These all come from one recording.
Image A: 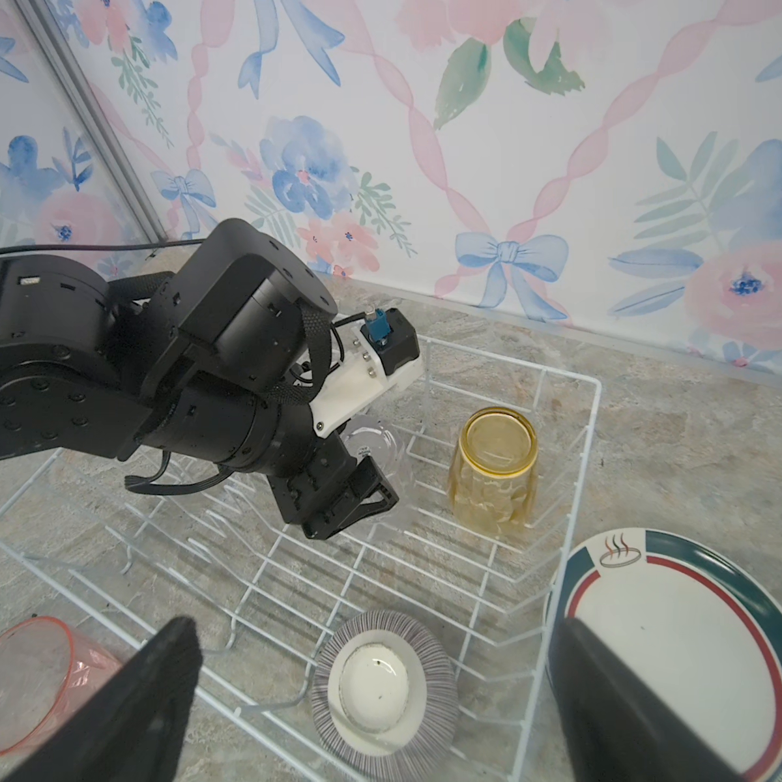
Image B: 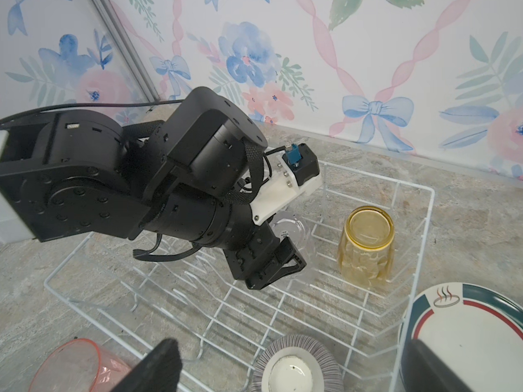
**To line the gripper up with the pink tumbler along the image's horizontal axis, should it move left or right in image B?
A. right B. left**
B.

